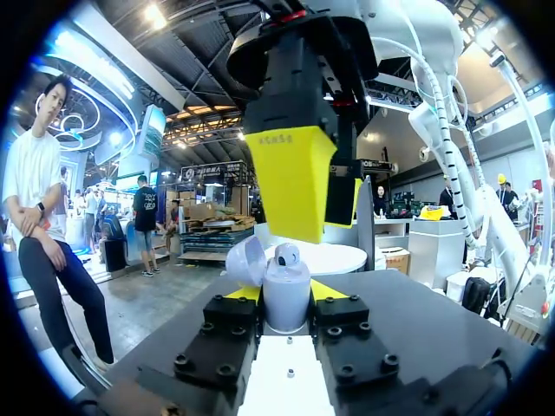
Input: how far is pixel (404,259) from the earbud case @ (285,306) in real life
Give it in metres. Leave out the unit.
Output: 2.57
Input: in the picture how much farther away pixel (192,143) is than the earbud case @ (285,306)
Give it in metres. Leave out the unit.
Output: 5.02
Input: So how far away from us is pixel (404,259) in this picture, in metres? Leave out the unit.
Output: 2.01
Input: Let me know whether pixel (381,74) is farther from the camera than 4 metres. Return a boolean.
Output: False
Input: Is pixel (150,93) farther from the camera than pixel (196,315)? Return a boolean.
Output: True
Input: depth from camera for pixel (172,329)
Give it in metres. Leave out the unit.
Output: 0.25
